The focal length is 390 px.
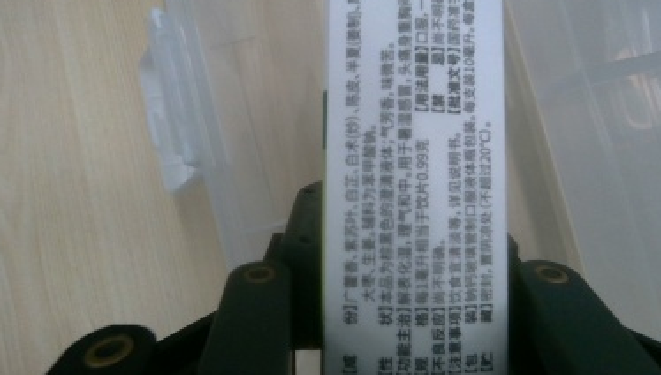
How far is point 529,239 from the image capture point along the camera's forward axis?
24.4 centimetres

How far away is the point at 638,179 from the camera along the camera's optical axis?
9.67 inches

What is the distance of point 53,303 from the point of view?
0.24 meters

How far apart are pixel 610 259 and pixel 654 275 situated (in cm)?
3.2

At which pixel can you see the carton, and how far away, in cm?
(416, 177), 6.7 cm

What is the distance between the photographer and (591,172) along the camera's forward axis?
24.6cm

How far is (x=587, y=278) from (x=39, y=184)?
1.164 ft

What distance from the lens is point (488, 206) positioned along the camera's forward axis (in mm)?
68

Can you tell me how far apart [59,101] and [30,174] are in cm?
4.9

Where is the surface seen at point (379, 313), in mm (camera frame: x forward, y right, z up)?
(66, 8, -22)

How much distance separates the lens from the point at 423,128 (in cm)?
6.8

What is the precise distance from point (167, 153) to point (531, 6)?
0.25 m

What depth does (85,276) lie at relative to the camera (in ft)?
0.80

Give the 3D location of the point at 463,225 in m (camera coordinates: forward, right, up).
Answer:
(0.067, 0.024, -0.007)

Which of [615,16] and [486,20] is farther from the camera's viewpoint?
[615,16]

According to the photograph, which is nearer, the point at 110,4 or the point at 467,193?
the point at 467,193

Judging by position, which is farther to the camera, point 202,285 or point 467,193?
point 202,285

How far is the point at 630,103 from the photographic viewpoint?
24.8cm
